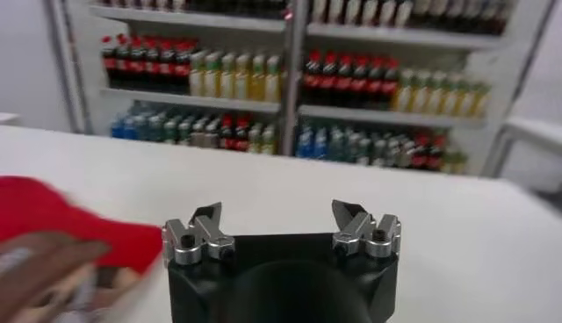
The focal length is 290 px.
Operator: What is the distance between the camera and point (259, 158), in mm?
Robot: Around 615 mm.
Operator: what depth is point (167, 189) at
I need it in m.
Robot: Estimated at 0.476 m.
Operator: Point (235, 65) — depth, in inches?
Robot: 54.2 in, roughly.
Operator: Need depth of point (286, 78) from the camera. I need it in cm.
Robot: Depth: 123.9 cm.
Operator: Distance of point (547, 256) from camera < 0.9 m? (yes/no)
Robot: yes
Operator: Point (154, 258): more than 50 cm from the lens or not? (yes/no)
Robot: no
